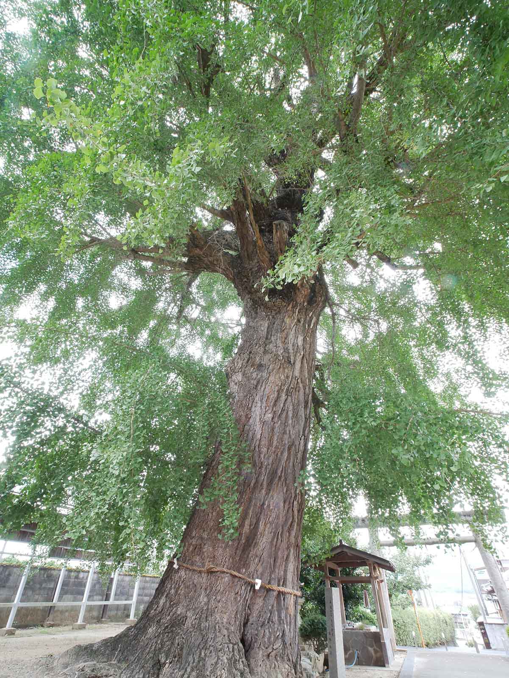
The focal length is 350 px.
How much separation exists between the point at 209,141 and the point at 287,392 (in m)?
2.24

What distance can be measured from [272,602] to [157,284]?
475 cm

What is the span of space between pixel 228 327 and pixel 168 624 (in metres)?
4.62

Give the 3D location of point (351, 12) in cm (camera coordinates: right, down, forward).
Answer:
(59, -197, 209)

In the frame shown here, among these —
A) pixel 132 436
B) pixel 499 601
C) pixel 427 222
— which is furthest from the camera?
pixel 499 601

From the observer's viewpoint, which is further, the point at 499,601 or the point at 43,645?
the point at 499,601

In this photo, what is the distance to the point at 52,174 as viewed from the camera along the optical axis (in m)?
3.32

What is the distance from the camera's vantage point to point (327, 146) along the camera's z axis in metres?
3.76

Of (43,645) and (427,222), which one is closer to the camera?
(427,222)

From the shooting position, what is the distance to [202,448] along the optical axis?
2.87 metres

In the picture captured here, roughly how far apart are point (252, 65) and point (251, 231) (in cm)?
157

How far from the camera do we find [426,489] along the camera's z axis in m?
3.01

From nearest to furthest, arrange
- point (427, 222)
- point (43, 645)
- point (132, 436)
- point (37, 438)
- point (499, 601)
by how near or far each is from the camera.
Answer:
point (132, 436) < point (37, 438) < point (427, 222) < point (43, 645) < point (499, 601)

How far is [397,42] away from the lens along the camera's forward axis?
9.21 ft

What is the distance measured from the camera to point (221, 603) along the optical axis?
92.8 inches

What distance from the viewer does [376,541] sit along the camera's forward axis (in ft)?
21.7

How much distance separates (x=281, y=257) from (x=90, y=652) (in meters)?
3.22

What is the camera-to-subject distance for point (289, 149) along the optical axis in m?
3.62

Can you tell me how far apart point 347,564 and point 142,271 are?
7.84 m

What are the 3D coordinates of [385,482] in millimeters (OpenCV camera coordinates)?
(1226, 1339, 3260)

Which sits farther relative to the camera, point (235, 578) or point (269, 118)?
point (269, 118)

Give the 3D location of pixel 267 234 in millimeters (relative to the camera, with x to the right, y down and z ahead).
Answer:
(162, -1331, 4438)

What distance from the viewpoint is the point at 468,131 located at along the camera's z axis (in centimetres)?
230
